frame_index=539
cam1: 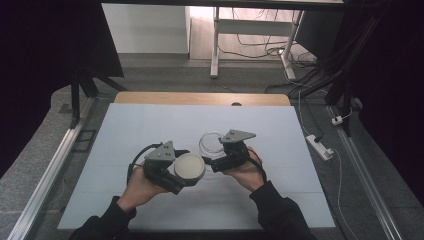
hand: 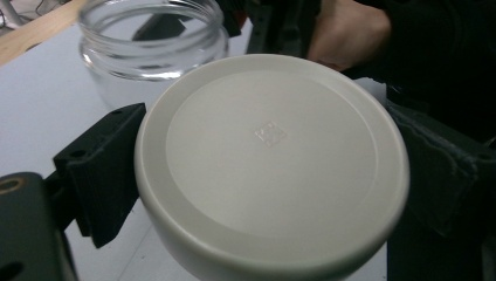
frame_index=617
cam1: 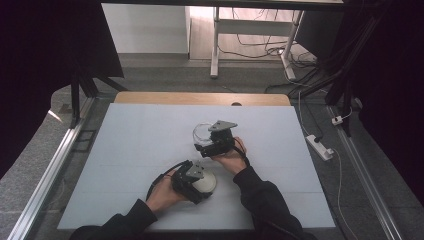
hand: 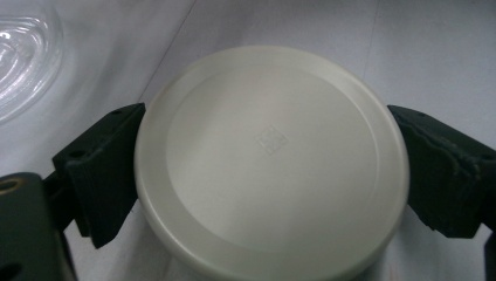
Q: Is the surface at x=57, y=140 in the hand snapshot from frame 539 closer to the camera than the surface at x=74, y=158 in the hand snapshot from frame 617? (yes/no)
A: no
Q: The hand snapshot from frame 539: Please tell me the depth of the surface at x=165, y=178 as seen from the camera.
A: about 7 centimeters
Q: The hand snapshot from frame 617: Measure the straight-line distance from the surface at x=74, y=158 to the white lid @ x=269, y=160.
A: about 5 centimeters
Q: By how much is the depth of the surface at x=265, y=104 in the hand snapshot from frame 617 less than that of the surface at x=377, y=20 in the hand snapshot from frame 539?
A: 12 centimeters
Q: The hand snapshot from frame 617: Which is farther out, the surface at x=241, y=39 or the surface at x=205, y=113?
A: the surface at x=241, y=39
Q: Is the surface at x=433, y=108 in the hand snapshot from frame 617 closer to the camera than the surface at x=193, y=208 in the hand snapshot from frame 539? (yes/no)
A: no
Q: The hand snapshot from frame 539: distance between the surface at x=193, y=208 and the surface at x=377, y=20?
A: about 21 centimeters
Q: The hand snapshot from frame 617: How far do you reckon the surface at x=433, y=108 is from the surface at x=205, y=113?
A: about 10 centimeters
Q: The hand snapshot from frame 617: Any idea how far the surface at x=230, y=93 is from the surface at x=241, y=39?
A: about 5 centimeters
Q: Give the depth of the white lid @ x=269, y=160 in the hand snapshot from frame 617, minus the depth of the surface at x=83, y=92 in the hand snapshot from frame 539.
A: -25 centimeters
